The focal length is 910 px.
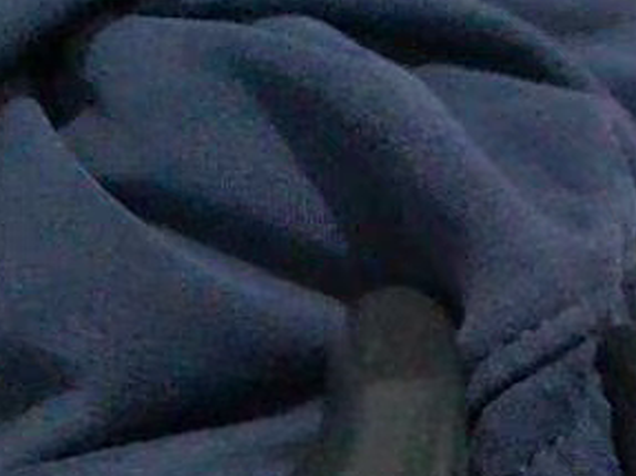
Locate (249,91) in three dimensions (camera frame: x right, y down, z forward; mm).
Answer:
(-9, -19, 122)

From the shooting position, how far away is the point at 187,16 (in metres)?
0.14

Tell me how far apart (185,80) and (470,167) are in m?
0.04

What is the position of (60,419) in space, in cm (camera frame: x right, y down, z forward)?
(-3.0, 2.2, 11.2)

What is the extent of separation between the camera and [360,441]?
67mm

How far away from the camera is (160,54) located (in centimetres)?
12.8

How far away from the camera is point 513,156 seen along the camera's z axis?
117mm

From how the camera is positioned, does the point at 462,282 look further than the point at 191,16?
No

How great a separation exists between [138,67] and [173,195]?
0.064 feet

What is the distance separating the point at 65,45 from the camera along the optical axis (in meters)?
0.13

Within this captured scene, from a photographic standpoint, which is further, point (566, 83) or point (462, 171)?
point (566, 83)

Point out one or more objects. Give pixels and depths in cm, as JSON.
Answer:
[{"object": "navy garment", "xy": [202, 140], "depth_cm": 12.1}]

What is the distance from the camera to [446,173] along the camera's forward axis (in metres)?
0.10

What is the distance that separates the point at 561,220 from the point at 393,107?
0.02 meters

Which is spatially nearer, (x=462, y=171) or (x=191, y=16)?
(x=462, y=171)

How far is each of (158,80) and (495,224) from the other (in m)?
0.05

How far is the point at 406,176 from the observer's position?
4.17 inches

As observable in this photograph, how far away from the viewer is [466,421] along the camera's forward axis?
7.6 cm
